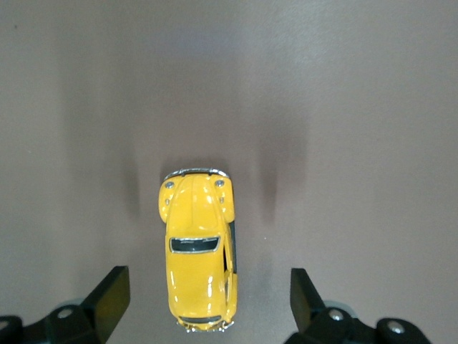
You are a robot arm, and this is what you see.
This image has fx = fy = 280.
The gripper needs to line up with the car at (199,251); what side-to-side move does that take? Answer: Estimate: 0.7cm left.
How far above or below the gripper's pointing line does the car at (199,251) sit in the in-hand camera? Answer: Looks like 1.7cm up.
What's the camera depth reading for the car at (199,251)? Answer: Maybe 15.3cm.
